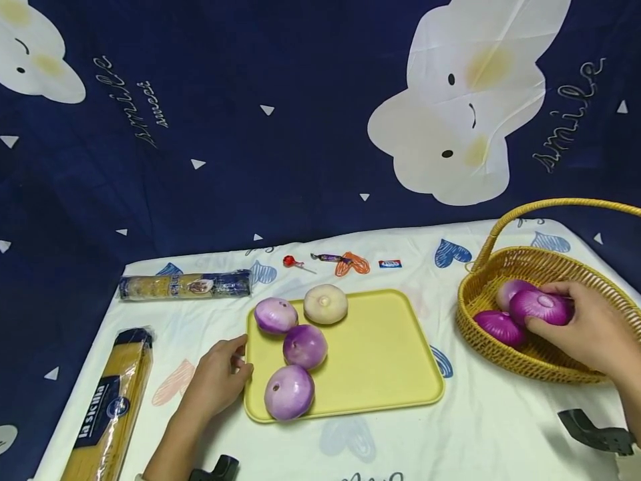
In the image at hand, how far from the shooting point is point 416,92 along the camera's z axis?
0.474 meters

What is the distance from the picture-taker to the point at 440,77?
18.83 inches

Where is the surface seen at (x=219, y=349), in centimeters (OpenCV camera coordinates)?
(-15.6, 18.5, 47.0)

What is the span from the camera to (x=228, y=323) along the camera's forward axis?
573 mm

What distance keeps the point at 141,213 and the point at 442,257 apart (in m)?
0.631

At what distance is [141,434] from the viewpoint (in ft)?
1.462

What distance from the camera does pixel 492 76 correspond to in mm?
513

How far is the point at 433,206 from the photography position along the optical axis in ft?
2.324

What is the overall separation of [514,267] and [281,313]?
453mm

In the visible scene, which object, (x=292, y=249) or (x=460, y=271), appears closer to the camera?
(x=460, y=271)

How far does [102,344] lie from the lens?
1.792 feet

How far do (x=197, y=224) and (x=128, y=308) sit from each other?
233mm

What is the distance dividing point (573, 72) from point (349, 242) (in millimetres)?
485

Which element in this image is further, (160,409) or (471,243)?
(471,243)

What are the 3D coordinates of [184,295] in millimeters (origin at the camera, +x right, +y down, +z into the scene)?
(-271, 122, 604)

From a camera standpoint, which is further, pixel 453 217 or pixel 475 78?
pixel 453 217

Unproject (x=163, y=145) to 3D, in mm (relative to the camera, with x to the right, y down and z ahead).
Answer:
(-262, -176, 505)

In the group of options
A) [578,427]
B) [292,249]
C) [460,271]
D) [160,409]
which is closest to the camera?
[578,427]

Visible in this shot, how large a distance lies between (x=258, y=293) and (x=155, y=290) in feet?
0.671

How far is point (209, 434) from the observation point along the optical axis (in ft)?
1.459

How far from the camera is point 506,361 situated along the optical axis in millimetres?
489

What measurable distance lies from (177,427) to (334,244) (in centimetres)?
47.6

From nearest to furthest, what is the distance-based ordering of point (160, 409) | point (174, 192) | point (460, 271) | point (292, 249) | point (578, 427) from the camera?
point (578, 427) < point (160, 409) < point (174, 192) < point (460, 271) < point (292, 249)
